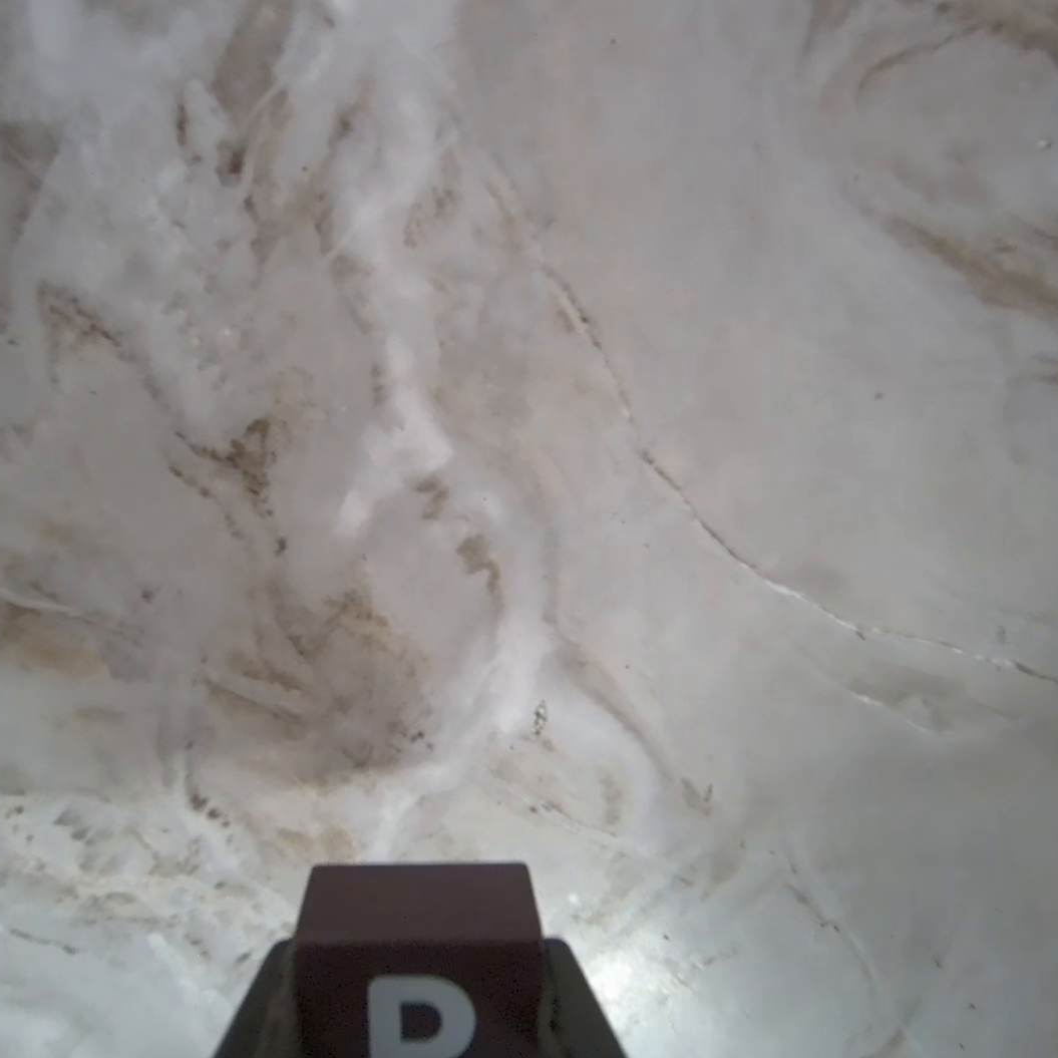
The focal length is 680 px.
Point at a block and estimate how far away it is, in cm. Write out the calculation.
Pixel: (417, 939)
Edges: (297, 1000), (540, 1000)
Size in pixels = 540 - 297 = 243 px
Actual size ~ 2.9 cm
Depth = focal length * actual size / size in pixels = 680 * 2.9 / 243 = 8.1 cm
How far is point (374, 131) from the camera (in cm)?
11.5
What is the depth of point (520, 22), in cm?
11.5
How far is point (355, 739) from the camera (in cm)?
12.6
